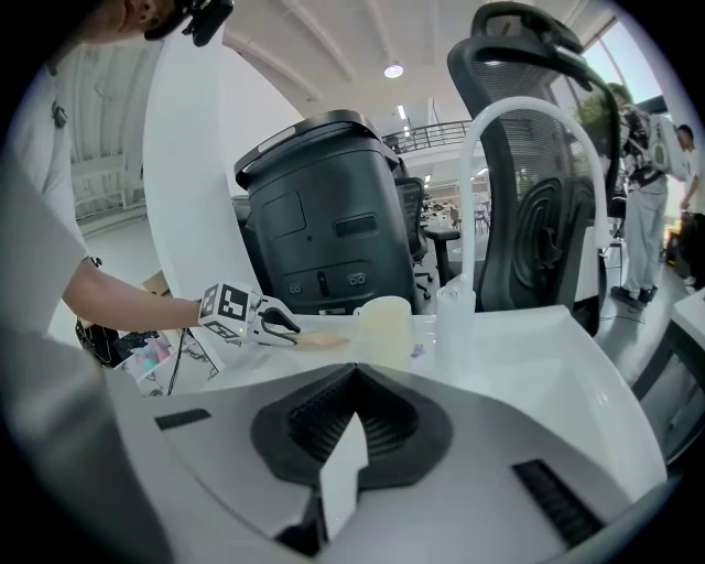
1. Find the white arched faucet. Give the pixel, then the depth in centimetres. Return JSON.
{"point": [467, 196], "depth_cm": 15.3}
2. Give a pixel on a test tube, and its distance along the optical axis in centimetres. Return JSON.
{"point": null, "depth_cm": null}
